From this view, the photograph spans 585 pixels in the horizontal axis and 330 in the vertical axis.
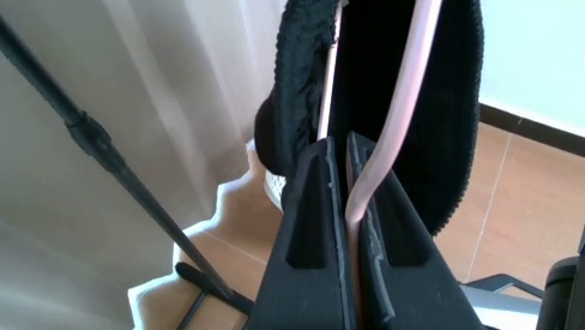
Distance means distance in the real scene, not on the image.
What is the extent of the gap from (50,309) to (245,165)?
711 mm

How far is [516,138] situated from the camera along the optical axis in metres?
1.491

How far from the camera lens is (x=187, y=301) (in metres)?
1.201

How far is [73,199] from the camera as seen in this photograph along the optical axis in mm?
785

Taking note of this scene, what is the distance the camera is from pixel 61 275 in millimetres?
841

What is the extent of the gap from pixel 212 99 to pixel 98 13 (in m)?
0.393

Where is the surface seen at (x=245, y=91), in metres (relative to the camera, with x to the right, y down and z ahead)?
(-0.137, -0.212, 1.138)

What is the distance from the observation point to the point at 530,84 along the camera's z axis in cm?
134.9

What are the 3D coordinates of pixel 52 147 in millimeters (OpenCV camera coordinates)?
(-416, -31, 689)

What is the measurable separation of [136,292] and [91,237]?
337 millimetres

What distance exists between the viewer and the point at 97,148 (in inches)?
18.38

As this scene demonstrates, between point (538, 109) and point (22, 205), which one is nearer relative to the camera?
point (22, 205)

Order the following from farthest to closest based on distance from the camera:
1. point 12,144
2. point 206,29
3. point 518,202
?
point 518,202 → point 206,29 → point 12,144

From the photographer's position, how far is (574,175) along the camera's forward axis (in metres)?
1.375

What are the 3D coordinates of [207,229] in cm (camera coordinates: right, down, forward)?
(-28.9, 22.3, 134.9)

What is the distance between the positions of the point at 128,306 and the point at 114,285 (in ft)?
0.410

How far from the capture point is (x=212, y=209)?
133.0 centimetres

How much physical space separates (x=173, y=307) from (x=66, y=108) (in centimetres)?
93.0

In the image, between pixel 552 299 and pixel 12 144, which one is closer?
pixel 552 299

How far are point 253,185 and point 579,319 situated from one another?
118.6 cm

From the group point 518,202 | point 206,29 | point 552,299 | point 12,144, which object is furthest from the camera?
point 518,202

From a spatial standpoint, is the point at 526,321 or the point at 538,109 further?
the point at 538,109

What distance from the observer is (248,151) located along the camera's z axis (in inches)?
53.05
